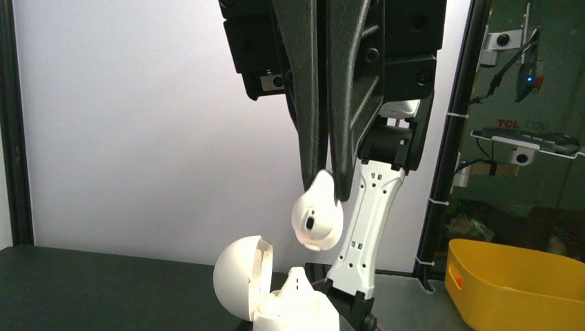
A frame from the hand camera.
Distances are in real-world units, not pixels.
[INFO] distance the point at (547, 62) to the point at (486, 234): 1.5 m
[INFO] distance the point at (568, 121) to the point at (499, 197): 0.8 m
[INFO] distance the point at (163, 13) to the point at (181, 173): 0.4 m
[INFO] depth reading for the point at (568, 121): 2.4 m
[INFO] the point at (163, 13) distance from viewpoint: 0.7 m
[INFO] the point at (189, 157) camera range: 0.7 m
